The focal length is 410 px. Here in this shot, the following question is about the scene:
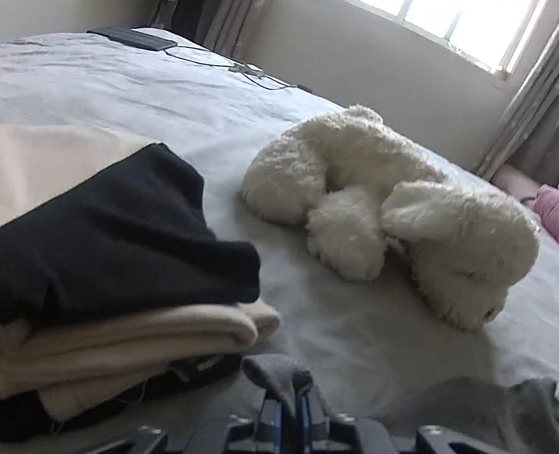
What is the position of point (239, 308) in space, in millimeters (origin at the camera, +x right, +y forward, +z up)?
(-19, 189, -38)

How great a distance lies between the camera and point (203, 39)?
219.2 cm

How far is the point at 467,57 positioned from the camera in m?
1.987

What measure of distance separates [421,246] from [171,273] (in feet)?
0.733

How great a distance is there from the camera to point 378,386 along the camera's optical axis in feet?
0.716

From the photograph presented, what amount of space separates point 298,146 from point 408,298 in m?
0.173

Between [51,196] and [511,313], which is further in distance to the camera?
[511,313]

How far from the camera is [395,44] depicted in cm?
205.2

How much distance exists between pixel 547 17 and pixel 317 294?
245.7 centimetres

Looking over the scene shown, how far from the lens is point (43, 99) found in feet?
1.456

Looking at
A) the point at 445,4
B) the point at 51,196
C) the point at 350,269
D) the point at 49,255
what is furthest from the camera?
the point at 445,4

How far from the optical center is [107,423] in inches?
5.50

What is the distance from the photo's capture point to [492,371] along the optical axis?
11.16 inches

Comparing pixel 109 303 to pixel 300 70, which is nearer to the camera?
pixel 109 303

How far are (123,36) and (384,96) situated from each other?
59.20 inches

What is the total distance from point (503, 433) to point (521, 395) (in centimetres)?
6.5

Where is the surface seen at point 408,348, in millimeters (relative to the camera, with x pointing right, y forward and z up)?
(90, 262, -82)

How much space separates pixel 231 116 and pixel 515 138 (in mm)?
1836

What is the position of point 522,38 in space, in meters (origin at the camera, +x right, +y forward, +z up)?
(1.372, 1.883, 1.172)

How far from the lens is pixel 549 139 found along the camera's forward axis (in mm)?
1871

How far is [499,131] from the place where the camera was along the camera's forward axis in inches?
75.74

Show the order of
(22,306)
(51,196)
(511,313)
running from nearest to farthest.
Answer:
(22,306)
(51,196)
(511,313)

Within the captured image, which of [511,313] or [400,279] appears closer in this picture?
[400,279]
